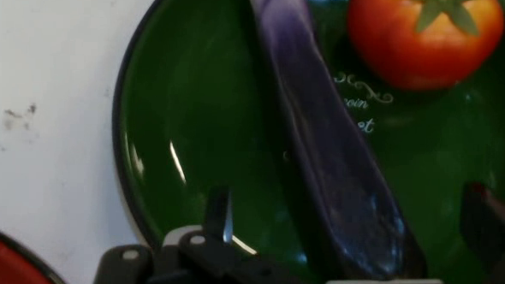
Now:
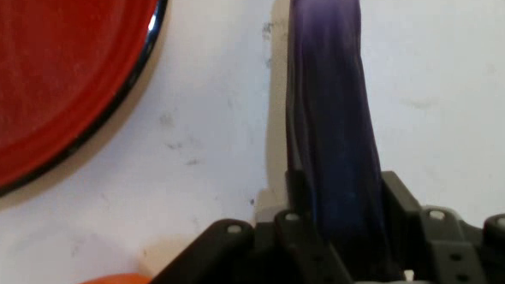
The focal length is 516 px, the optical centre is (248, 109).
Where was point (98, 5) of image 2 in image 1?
out of view
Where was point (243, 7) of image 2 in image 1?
out of view
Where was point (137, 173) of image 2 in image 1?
out of view
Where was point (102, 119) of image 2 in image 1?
out of view
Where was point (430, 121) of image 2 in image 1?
out of view
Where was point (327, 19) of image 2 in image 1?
moved
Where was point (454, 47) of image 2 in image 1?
out of view
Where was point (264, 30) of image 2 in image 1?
out of view
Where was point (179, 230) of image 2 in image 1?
out of view
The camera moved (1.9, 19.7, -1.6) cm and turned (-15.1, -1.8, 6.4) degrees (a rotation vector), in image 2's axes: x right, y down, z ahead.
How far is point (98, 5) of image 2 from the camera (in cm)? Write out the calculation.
Match in image 1: out of view, so can't triangulate
Depth by eye ≈ 27.3 cm
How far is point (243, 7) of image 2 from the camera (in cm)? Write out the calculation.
Match in image 1: out of view, so can't triangulate
Depth by eye ≈ 27.6 cm
